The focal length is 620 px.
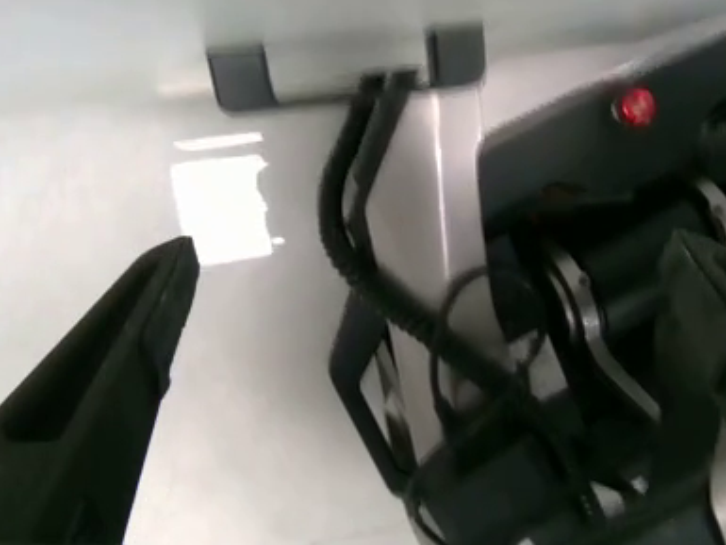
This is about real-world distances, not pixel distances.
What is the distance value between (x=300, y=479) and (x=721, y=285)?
0.649 m

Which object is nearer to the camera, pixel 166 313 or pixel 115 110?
pixel 166 313

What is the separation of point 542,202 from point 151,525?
0.536 m

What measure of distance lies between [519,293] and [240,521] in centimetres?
44.7

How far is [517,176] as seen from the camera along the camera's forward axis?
0.428m

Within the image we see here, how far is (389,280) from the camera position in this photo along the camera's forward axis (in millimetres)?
451

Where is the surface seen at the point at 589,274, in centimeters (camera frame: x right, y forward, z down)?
(18.4, 49.1, 0.2)

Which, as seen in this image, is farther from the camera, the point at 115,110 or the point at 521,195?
the point at 115,110

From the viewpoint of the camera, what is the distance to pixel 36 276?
587 millimetres

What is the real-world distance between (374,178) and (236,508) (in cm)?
44.1

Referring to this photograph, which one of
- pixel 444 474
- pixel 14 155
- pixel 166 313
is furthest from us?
pixel 14 155

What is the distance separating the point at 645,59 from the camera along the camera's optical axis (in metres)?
0.432

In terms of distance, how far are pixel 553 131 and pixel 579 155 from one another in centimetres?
2.8

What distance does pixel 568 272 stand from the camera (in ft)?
1.602

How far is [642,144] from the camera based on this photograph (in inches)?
17.37

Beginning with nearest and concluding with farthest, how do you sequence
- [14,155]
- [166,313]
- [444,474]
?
1. [166,313]
2. [444,474]
3. [14,155]

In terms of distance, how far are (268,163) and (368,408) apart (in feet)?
0.872

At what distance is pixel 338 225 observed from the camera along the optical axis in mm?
465

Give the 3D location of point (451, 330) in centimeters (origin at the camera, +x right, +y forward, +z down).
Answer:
(6.3, 43.1, 4.2)

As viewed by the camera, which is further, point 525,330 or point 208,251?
point 208,251

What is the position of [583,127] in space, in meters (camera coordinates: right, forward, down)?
(0.156, 0.431, -0.102)

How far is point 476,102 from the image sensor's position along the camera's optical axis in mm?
414

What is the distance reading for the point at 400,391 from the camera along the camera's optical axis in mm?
479
